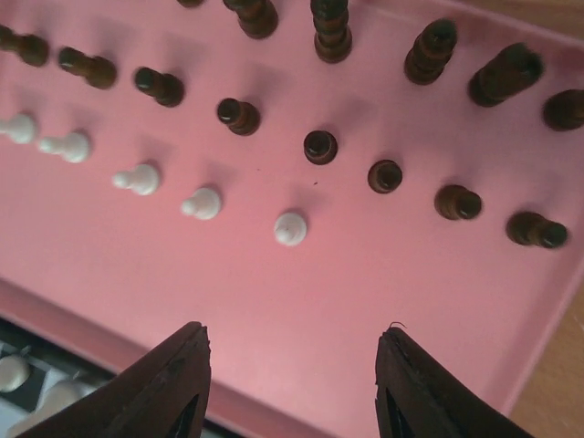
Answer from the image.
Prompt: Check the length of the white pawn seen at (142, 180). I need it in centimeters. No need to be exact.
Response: About 2cm, I think.

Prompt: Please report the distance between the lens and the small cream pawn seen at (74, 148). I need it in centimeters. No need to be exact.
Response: It's about 18cm away.

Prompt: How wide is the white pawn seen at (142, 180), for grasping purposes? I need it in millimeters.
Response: It measures about 13mm.

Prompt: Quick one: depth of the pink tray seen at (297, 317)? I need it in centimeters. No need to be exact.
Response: Depth: 18cm.

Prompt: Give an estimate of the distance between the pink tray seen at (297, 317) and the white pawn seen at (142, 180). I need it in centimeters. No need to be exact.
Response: I get 10cm.

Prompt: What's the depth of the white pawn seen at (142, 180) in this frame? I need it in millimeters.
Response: Looks like 177mm.

